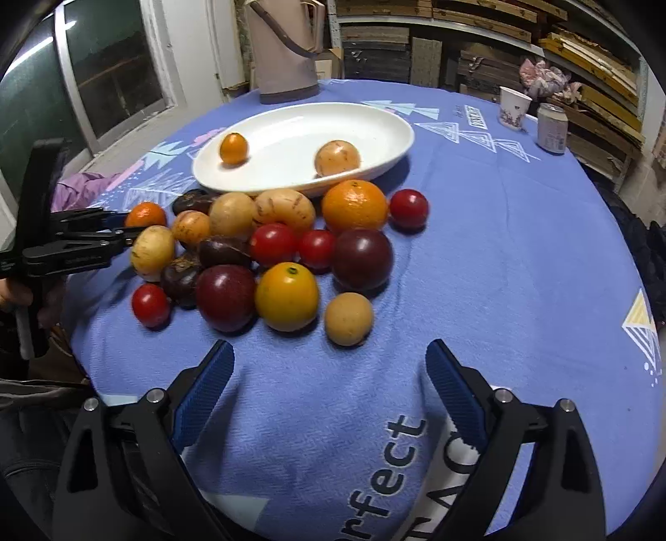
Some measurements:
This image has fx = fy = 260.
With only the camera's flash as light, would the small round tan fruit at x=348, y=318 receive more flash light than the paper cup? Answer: Yes.
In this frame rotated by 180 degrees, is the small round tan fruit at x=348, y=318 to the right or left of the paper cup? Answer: Right.
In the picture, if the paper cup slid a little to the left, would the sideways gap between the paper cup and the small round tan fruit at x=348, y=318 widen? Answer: No.
